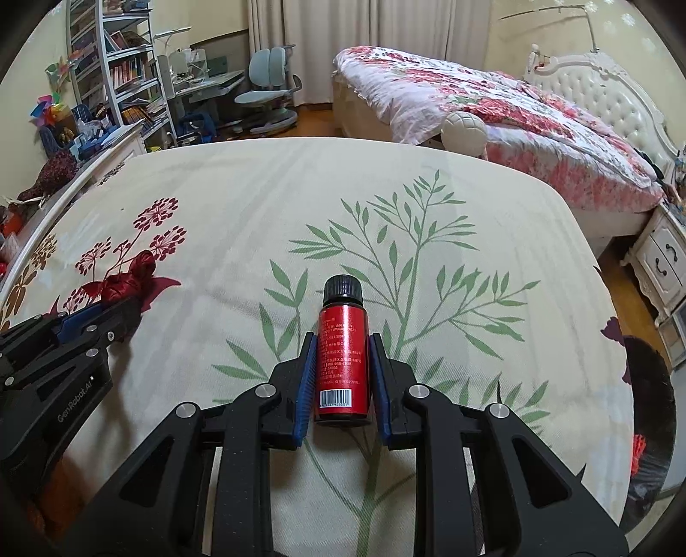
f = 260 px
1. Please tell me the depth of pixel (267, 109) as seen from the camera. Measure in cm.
205.0 centimetres.
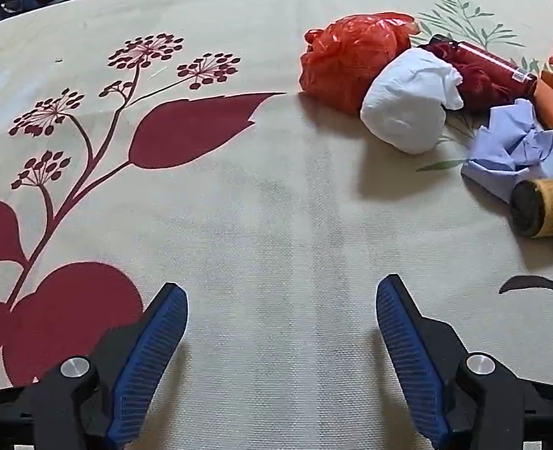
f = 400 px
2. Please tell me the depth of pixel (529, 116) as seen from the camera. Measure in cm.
16.1 centimetres.
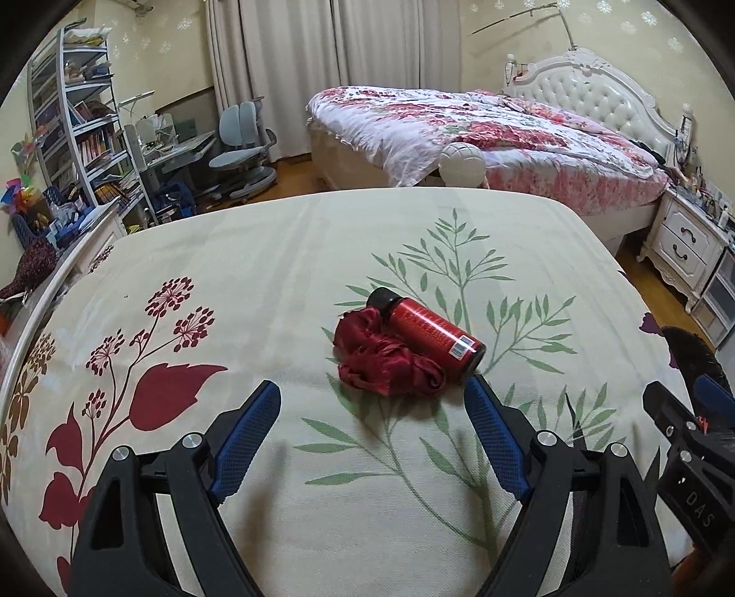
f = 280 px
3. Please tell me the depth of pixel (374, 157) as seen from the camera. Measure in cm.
60.5 centimetres.
